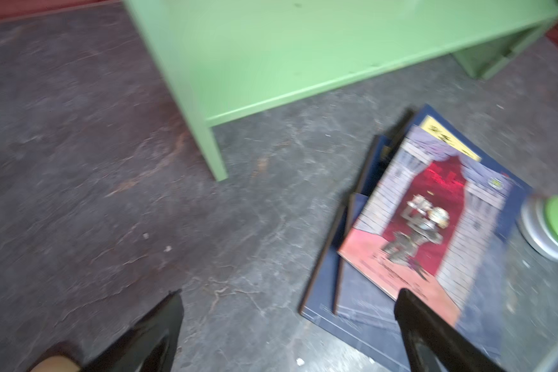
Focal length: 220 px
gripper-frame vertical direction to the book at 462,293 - Down.
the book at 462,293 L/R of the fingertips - Right.
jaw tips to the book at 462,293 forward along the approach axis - 8.8 centimetres.
